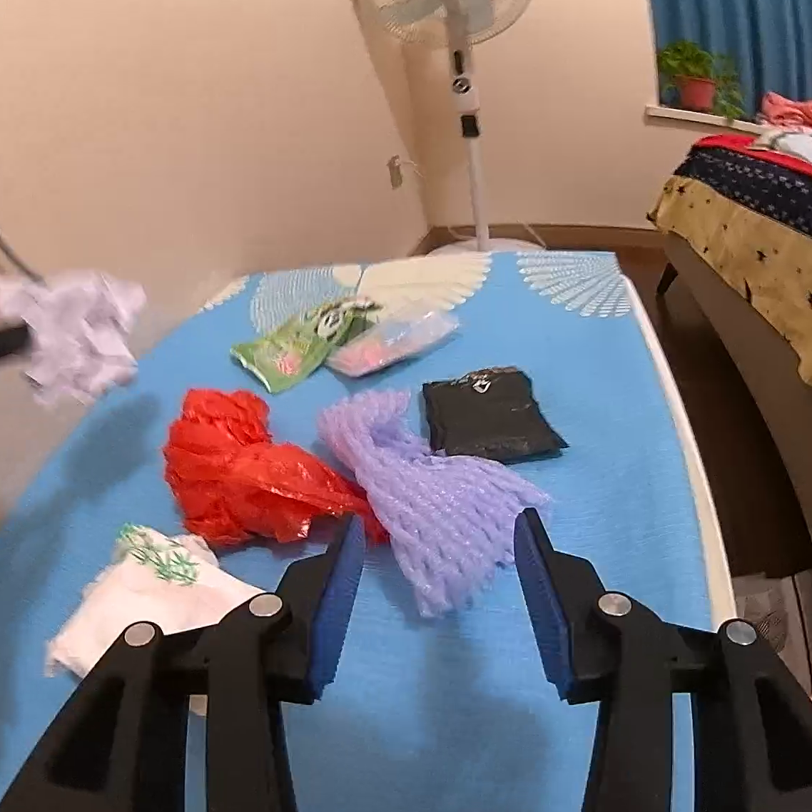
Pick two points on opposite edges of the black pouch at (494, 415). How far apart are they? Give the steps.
Actual size: about 6.5 cm
Edge pixels: (429, 428), (539, 407)
Size in the image = sqrt((539 - 429)^2 + (428 - 407)^2) = 112 px
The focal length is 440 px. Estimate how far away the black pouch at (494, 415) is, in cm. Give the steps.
Depth = focal length * actual size / size in the image = 440 * 6.5 / 112 = 25.5 cm
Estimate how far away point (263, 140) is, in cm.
53.0
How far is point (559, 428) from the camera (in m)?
0.24
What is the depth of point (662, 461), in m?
0.20
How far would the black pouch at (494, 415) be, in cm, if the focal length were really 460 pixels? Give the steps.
Depth = focal length * actual size / size in the image = 460 * 6.5 / 112 = 26.7 cm
